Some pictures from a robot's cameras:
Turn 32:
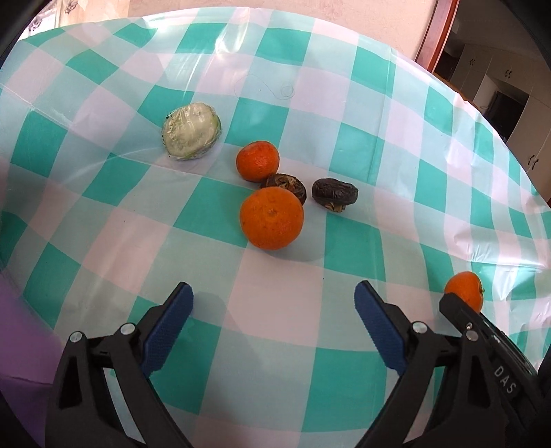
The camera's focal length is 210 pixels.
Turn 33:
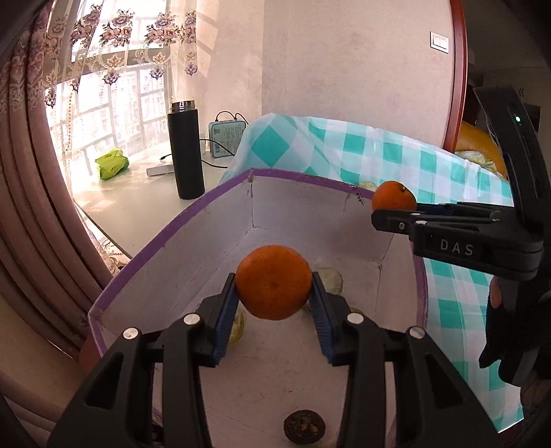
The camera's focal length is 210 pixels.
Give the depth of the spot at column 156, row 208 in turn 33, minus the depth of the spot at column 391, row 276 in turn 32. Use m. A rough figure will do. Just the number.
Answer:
0.26
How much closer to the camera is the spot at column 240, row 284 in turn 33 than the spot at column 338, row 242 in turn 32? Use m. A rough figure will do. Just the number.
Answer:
0.06
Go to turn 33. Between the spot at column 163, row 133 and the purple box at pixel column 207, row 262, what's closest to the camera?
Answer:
purple box at pixel column 207, row 262
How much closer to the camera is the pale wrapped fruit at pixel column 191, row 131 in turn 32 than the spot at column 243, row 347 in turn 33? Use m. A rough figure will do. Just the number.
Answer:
0.05
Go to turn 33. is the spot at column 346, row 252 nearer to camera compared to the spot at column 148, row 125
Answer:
Yes.
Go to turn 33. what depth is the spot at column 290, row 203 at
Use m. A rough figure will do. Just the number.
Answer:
0.34
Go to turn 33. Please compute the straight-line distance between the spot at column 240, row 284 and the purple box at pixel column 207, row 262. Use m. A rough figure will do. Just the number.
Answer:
0.20
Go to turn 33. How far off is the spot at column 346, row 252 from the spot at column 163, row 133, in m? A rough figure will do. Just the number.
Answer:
1.20
